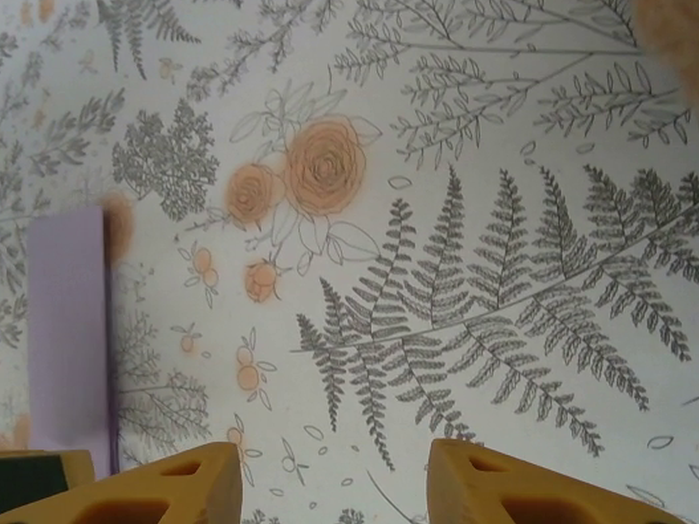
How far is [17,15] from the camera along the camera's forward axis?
0.353 metres

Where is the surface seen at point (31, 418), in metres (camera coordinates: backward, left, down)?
(-0.338, 0.214, 0.105)

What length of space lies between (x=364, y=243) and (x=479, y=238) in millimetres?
45

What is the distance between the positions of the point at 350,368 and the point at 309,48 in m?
0.132

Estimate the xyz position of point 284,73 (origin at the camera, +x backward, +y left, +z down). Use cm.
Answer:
(-22.5, 2.8, -8.1)

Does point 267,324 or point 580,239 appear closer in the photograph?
point 580,239

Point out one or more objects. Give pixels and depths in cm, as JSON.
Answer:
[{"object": "paper", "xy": [72, 340], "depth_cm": 31.1}]

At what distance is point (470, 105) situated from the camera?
181mm

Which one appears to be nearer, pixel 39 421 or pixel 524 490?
pixel 524 490

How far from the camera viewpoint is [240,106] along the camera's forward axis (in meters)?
0.239

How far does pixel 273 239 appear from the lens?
0.226 metres

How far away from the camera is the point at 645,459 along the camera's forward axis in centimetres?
15.0

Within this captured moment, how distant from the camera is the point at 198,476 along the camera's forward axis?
0.075 metres

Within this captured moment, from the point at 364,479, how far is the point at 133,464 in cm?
14.9

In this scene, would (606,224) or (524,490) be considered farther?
(606,224)

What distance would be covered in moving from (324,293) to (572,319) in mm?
93

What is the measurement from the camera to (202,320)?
0.819ft

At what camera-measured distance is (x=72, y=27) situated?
1.036 ft
